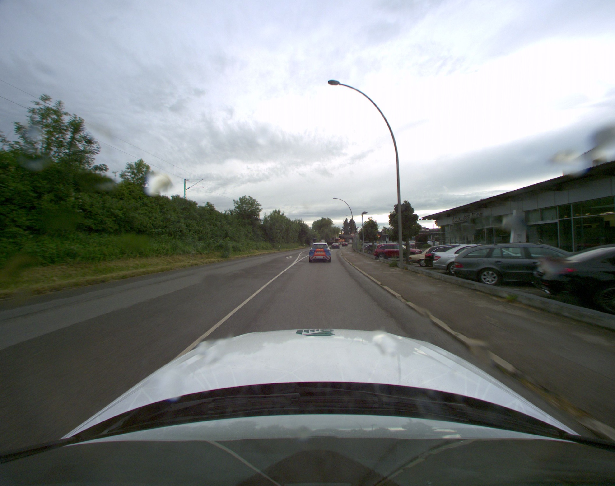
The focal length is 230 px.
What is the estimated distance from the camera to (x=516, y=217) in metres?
18.9

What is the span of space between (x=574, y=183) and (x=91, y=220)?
1120 inches

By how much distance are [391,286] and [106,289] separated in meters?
9.24

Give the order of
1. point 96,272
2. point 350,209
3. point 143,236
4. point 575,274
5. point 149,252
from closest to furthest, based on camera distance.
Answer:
point 575,274
point 96,272
point 149,252
point 143,236
point 350,209

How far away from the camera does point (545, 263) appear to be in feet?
18.5

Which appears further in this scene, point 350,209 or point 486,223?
point 350,209

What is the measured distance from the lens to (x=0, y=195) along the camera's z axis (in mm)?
8672

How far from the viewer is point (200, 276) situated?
10.3m

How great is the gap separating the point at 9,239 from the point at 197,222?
1424 cm

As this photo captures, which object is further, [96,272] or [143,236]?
[143,236]

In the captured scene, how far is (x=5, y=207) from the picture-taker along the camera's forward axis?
8708mm

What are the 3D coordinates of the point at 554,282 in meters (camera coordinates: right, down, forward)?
(5.66, 0.95, 5.37)

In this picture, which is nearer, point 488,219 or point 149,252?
point 149,252

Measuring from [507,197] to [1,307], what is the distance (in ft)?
92.8

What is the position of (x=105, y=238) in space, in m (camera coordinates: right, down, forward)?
(-11.11, -0.17, 12.41)

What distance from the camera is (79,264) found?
10.0 m

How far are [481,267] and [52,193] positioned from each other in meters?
18.3

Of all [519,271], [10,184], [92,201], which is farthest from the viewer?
[92,201]

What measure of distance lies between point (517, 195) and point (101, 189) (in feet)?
98.3

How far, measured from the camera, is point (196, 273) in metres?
11.3

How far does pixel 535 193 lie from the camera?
58.0ft

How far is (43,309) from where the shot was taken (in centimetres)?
525

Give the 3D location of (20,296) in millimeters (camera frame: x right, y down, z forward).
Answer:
(-8269, 1537, 6528)
